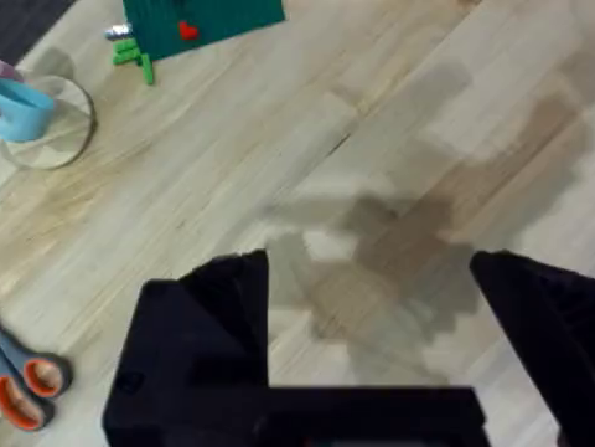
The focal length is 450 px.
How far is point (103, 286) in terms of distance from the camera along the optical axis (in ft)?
1.474

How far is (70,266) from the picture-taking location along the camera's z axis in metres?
0.454

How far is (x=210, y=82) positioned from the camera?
458 mm

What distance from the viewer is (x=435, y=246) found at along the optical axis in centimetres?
42.7

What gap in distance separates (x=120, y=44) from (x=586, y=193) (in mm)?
470

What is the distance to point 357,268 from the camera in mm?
430

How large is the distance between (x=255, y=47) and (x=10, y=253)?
1.102 ft

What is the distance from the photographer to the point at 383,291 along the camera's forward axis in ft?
1.400

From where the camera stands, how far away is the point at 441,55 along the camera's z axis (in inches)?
17.34

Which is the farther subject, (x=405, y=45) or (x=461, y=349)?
(x=405, y=45)

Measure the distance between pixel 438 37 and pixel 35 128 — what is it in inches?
14.78

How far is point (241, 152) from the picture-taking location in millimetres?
449

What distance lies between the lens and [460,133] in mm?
431

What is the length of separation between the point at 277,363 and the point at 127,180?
238 mm

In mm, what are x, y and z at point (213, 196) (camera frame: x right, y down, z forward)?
(-84, -27, 448)

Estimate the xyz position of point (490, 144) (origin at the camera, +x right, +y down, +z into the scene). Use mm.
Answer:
(177, -72, 429)

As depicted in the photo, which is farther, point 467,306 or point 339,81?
point 339,81

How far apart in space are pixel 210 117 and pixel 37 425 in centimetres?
35.2

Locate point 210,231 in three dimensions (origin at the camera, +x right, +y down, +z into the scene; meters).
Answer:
(-0.087, 0.008, 0.445)

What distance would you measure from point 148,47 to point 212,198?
0.172 meters
